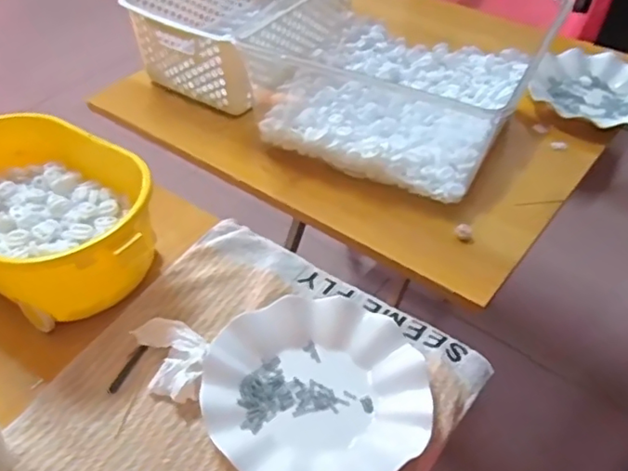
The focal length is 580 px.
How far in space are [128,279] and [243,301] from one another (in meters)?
0.11

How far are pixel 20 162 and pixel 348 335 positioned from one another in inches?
15.61

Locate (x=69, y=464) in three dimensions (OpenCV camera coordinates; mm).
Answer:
(-190, 178, 421)

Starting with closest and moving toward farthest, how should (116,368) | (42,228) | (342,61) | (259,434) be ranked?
(259,434), (116,368), (42,228), (342,61)

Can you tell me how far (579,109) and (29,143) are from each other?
0.68m

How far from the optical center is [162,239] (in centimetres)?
60.8

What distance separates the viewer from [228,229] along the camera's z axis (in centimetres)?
61.8

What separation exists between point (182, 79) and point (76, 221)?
1.052ft

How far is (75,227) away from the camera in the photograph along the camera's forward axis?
0.54m

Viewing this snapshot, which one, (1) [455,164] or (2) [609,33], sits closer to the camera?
(1) [455,164]

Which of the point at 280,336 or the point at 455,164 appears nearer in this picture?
the point at 280,336

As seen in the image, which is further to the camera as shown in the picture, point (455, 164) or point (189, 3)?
point (189, 3)

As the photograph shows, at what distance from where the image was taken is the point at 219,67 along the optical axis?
0.75m

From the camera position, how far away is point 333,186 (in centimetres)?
69.1

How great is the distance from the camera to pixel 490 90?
0.75 m

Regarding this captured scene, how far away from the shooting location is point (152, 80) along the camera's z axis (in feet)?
2.77

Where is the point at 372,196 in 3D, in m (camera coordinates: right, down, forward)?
(0.065, -0.042, 0.675)

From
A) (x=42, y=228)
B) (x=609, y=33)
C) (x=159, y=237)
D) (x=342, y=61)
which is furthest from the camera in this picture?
(x=609, y=33)

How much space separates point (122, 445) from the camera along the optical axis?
0.44 meters

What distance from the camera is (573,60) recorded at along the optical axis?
2.820ft

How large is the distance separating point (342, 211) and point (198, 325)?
0.723ft

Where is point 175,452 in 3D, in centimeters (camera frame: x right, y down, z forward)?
(-11.0, 17.1, 43.2)

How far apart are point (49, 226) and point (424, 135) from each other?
423 millimetres
